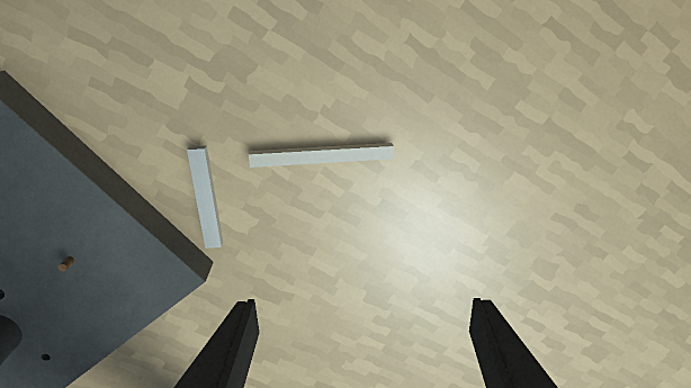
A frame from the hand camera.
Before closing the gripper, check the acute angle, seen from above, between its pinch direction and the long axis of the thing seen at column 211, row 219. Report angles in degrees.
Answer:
89
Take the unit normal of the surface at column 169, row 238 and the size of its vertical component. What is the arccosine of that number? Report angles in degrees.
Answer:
90
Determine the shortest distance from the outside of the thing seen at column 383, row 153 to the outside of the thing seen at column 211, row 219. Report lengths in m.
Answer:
0.03
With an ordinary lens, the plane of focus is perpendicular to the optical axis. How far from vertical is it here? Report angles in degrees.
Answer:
67
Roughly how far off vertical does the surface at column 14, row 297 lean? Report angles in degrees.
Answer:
90
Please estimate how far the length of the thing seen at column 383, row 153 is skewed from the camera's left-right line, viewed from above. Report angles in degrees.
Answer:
2
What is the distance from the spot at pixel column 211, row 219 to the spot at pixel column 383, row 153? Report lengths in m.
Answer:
0.15
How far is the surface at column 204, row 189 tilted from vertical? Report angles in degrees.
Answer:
89
